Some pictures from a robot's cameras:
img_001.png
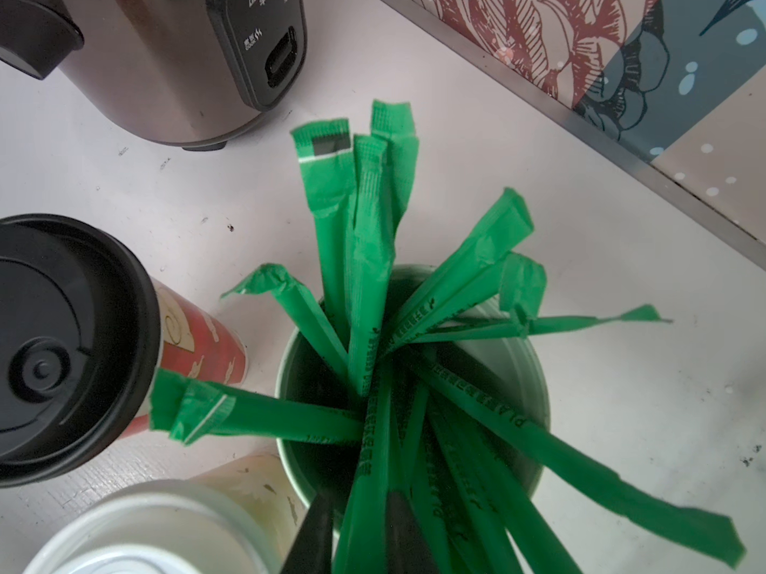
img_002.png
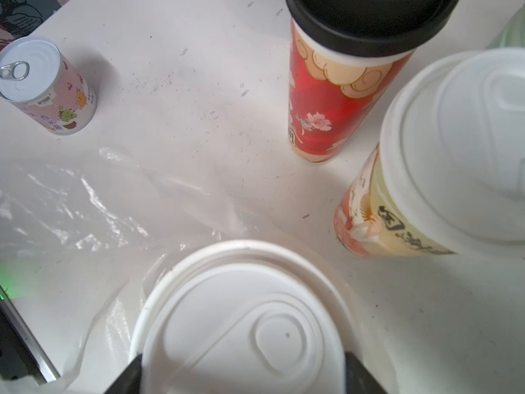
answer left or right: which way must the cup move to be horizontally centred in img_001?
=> right
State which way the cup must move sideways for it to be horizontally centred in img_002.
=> left
